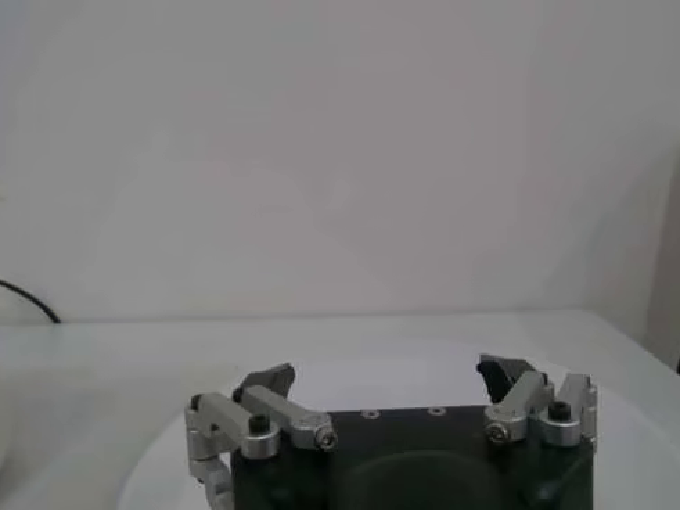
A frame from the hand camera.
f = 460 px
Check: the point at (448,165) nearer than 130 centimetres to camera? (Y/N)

Y

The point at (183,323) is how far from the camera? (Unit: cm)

62.2 centimetres

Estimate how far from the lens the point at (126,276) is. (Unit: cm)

63.0 centimetres

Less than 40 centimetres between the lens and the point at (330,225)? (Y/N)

N

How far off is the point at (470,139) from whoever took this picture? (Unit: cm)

54.2 centimetres

